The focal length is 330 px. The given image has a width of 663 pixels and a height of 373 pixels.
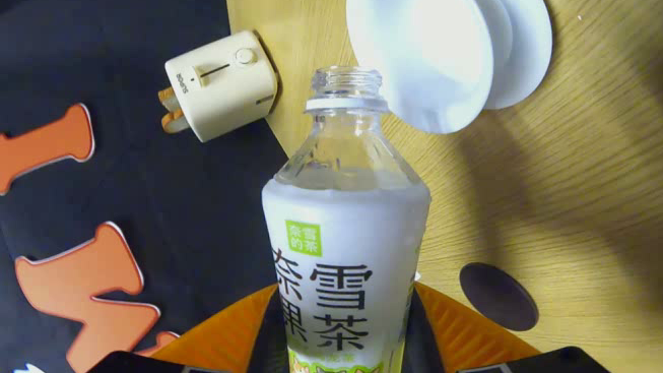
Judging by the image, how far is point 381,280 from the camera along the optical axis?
0.10m

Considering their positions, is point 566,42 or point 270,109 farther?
point 270,109

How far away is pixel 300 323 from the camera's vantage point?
0.365 feet

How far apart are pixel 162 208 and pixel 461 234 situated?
0.58 meters

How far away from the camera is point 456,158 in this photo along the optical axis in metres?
0.26

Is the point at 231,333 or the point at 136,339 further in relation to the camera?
the point at 136,339

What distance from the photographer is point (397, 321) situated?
0.368 feet

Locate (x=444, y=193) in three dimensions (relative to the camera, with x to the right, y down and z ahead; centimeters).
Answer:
(10.9, 0.9, 30.1)

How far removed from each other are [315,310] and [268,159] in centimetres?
65.8

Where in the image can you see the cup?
(422, 35)

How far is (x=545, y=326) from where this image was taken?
255mm

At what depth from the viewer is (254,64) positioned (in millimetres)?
522

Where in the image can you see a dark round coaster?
(498,295)

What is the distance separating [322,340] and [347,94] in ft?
0.34

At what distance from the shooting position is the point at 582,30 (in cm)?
10.4

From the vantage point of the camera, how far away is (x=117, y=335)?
1.670ft

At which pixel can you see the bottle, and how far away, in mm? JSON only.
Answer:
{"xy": [346, 270], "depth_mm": 97}

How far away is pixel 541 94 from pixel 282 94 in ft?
1.59

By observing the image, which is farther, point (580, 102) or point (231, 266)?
point (231, 266)

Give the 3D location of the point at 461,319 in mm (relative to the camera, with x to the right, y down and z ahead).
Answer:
(47, 57, 105)
